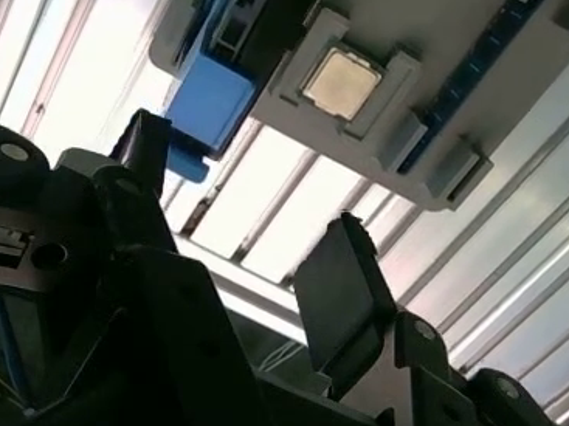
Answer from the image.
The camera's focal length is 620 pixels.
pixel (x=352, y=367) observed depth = 12.9 cm
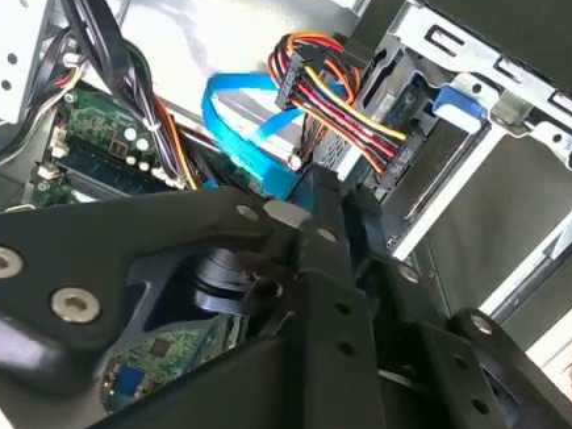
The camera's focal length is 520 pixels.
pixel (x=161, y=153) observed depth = 29.2 cm
